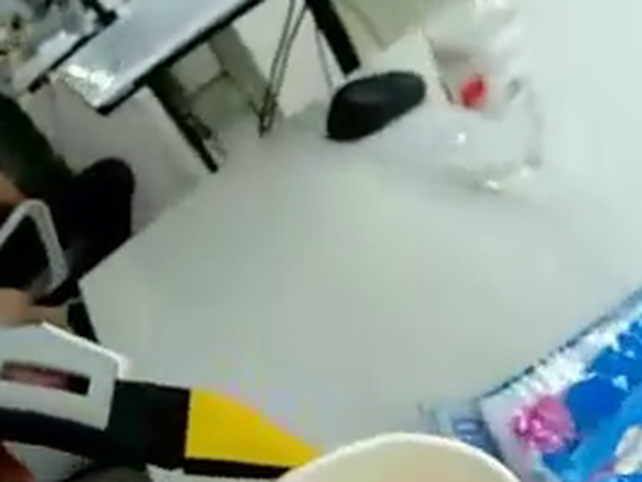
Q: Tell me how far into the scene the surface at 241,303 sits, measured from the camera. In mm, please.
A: 352 millimeters.
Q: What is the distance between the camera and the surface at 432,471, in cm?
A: 11.5 centimeters.
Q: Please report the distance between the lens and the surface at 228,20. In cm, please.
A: 43.5 centimeters.
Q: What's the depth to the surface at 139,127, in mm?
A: 1495 millimeters.
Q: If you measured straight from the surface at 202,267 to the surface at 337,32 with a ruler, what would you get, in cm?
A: 41.3 centimeters.
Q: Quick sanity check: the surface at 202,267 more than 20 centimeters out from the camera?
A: Yes.
